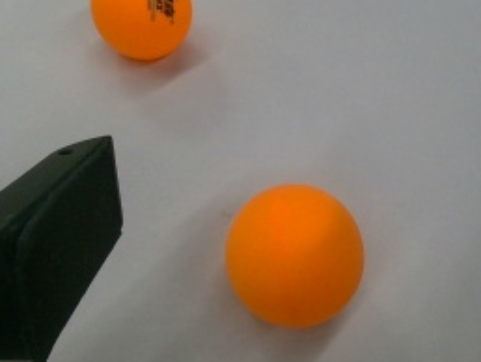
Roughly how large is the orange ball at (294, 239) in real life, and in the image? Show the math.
Real size: about 3.9 cm
Edges: (294, 185), (294, 327)
Apparent size = 327 - 185 = 142 px
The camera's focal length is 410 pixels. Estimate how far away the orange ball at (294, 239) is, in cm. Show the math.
Depth = focal length * real size / apparent size = 410 * 3.9 / 142 = 11.3 cm
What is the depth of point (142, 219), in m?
0.140
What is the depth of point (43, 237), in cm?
6.6
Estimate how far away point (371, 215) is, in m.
0.152
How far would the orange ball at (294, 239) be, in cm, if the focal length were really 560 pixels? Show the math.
Depth = focal length * real size / apparent size = 560 * 3.9 / 142 = 15.4 cm
